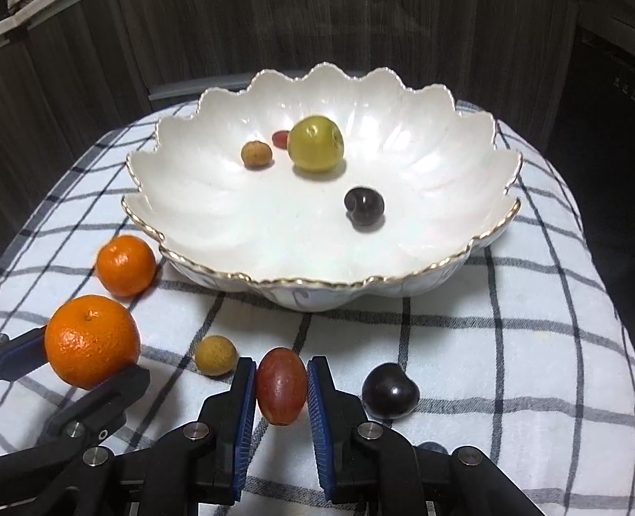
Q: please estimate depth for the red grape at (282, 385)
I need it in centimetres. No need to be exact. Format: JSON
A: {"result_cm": 11}
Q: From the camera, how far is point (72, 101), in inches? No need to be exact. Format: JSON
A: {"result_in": 28}
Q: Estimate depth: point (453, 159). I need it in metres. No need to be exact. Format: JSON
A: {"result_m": 0.26}
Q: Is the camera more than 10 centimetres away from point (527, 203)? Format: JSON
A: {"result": true}
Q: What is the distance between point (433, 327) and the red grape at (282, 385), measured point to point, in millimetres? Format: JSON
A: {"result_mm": 115}
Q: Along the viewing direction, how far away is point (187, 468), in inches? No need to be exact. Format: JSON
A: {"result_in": 2}
